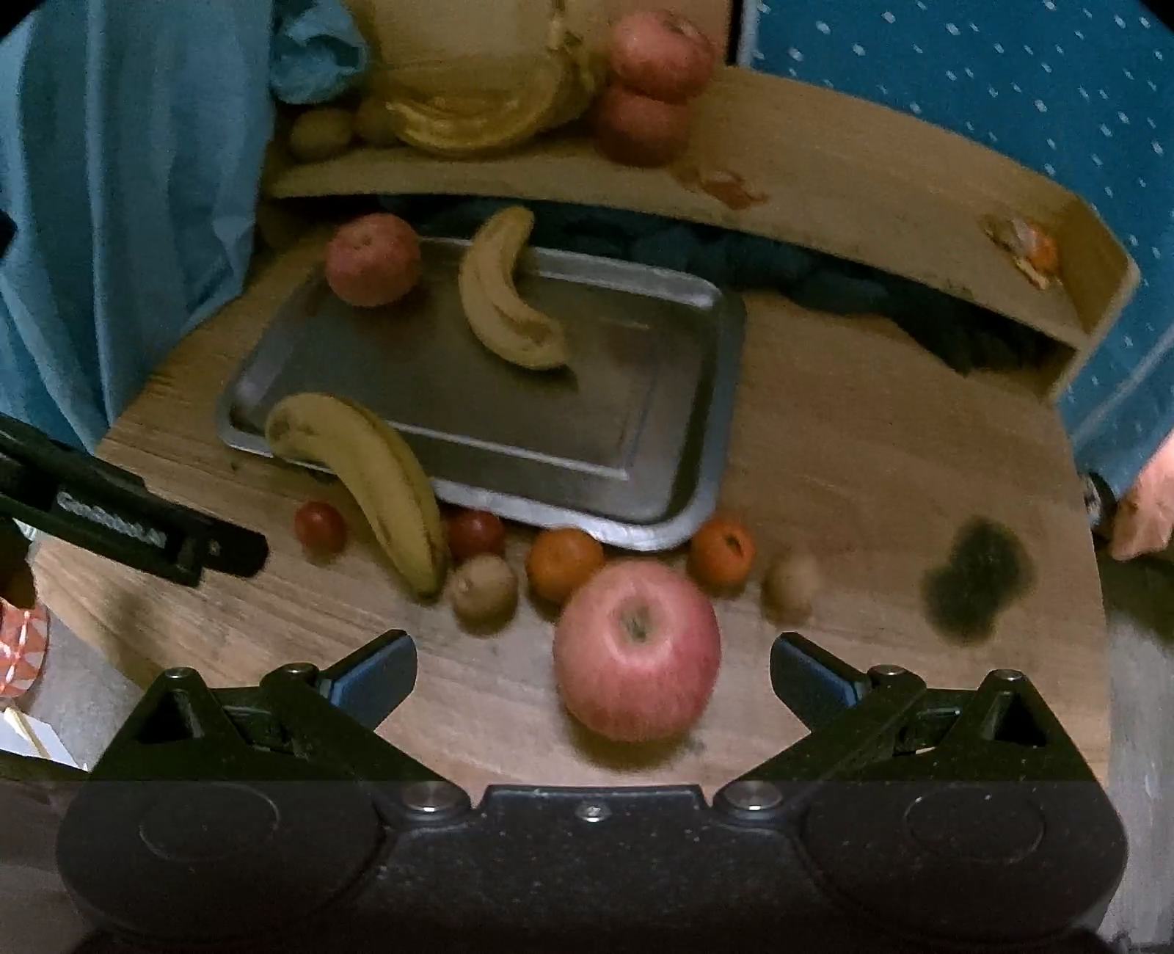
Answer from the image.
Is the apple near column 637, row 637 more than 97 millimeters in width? No.
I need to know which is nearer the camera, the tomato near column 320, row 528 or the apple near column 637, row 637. The apple.
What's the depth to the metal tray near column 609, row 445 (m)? 0.285 meters.
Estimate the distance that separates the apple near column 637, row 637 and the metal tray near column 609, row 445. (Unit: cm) 12.9 centimeters.
